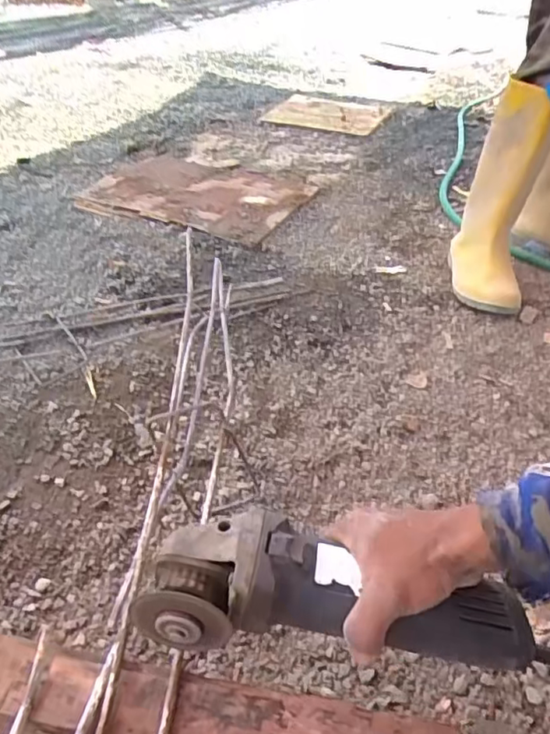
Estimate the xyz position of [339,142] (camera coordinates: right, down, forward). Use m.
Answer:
(0.195, -0.681, 1.757)

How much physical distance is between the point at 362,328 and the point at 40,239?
623 mm

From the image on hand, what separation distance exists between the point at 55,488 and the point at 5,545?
81 millimetres

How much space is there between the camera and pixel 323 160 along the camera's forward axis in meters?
1.623

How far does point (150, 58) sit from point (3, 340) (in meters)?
1.797

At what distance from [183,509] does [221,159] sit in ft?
3.694

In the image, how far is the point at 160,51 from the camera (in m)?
2.292

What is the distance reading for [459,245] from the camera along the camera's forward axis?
1095mm

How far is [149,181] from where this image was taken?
131.2 cm

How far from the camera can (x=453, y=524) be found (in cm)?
38.2

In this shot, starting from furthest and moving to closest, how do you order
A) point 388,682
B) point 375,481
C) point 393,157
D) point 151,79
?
point 151,79
point 393,157
point 375,481
point 388,682

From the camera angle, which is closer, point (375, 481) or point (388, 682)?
point (388, 682)

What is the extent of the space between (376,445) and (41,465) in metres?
0.406

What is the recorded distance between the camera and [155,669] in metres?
0.399

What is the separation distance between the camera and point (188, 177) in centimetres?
135.4

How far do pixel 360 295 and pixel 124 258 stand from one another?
43.5cm

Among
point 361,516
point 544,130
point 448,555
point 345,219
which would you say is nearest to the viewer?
point 448,555

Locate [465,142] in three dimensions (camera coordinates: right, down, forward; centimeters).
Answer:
(62.8, -73.9, 190.6)

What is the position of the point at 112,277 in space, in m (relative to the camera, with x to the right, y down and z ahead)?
(-0.281, -0.154, 0.999)

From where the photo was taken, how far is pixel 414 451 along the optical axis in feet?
2.418

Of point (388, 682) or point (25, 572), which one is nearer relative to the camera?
point (388, 682)

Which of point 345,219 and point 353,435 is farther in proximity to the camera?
point 345,219

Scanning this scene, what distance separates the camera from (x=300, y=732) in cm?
37.6
